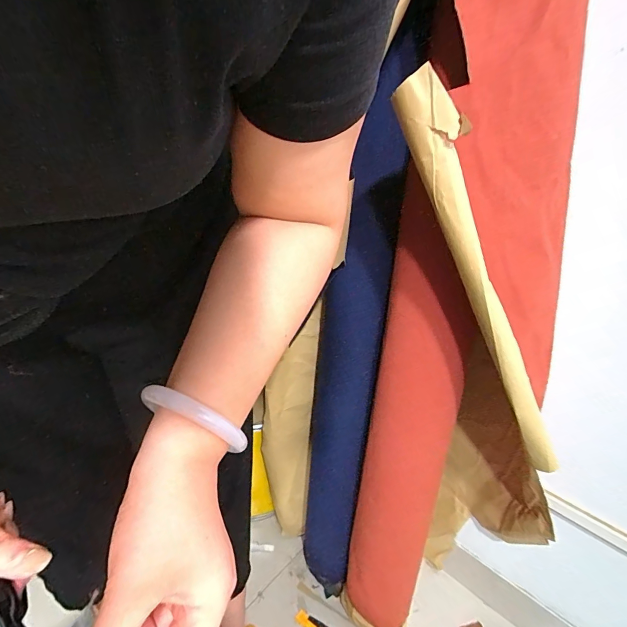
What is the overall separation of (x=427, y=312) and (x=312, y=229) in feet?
1.130

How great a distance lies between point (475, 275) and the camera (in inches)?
17.20

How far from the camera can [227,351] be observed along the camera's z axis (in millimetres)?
253

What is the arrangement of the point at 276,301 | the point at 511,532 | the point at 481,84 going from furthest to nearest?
the point at 511,532
the point at 481,84
the point at 276,301

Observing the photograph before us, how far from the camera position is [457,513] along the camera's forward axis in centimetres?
88.9

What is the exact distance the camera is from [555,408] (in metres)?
0.800

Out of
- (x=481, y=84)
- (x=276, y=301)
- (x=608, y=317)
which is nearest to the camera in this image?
(x=276, y=301)

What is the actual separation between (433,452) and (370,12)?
63.9 cm

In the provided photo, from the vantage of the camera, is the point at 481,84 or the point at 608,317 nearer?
the point at 481,84

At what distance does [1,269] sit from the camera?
0.892ft

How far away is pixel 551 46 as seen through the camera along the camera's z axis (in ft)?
1.468

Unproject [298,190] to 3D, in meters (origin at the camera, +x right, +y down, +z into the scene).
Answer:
(-0.012, -0.096, 0.275)

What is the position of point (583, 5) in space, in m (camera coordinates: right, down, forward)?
(0.349, -0.397, 0.456)

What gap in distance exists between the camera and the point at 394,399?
0.670 metres

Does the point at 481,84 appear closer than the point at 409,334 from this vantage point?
Yes

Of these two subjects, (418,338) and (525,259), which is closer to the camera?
(525,259)

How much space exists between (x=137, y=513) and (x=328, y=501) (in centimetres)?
76.2

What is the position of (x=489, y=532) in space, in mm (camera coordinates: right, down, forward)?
(421, 523, 844)

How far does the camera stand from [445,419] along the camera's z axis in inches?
24.28

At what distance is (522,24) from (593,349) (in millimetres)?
505

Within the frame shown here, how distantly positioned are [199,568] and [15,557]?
0.359 feet

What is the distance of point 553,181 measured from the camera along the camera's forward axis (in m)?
0.489

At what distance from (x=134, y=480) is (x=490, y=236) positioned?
50.3 centimetres
